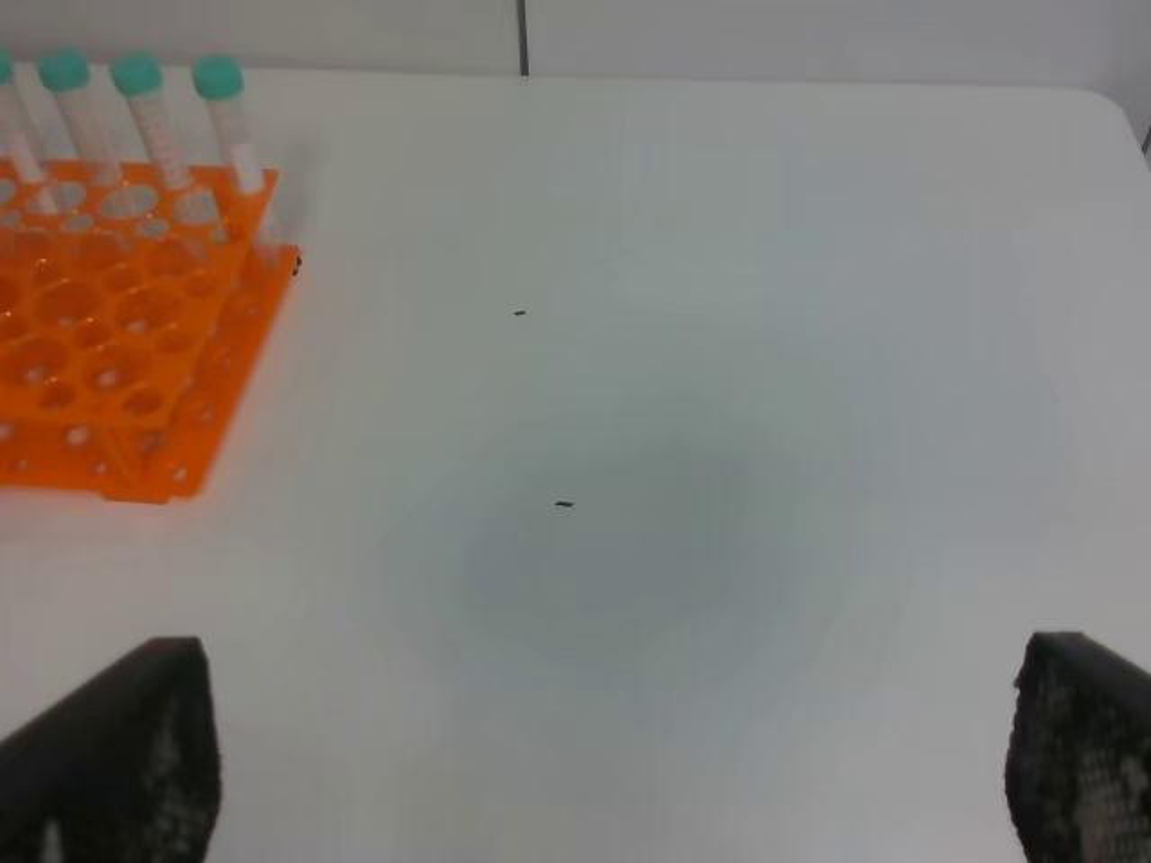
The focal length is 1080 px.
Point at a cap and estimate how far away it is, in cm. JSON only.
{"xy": [218, 80], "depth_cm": 47.6}
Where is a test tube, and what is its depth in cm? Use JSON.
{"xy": [137, 76], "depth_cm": 47.8}
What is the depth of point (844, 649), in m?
0.412
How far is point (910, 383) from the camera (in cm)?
49.9
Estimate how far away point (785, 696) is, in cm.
40.1
